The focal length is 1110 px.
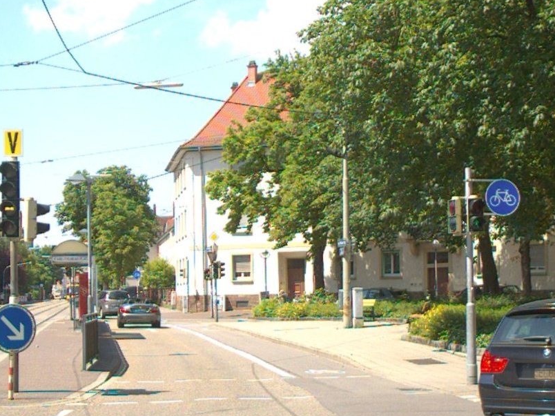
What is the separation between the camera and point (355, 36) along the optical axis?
25734mm

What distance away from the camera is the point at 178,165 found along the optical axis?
260 ft

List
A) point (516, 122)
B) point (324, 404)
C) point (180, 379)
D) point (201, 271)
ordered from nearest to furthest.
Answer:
point (324, 404) < point (180, 379) < point (516, 122) < point (201, 271)

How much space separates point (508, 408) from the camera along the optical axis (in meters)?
11.0

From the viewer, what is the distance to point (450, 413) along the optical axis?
46.1 ft

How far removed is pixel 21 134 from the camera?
1654 centimetres

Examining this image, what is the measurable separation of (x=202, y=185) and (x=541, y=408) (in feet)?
203

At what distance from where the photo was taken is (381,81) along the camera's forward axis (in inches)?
969

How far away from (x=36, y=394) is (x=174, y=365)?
779 centimetres

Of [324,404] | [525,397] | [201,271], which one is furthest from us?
[201,271]

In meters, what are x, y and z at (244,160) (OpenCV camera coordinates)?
(-1.89, -2.59, 63.82)

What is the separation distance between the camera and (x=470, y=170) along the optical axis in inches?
943

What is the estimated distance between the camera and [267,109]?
214 feet

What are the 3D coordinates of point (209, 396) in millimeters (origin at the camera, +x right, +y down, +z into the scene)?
(-1016, 2682, 16492)

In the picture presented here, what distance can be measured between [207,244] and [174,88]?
3387cm

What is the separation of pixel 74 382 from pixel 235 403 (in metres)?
4.19

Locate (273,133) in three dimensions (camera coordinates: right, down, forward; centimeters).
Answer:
(-25, -394, 6264)

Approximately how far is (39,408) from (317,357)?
12770 millimetres

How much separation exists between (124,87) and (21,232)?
894 inches

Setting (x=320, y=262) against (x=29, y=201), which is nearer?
(x=29, y=201)

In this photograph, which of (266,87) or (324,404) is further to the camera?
(266,87)

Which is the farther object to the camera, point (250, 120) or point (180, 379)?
point (250, 120)

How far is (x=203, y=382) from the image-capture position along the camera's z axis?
19.6 meters
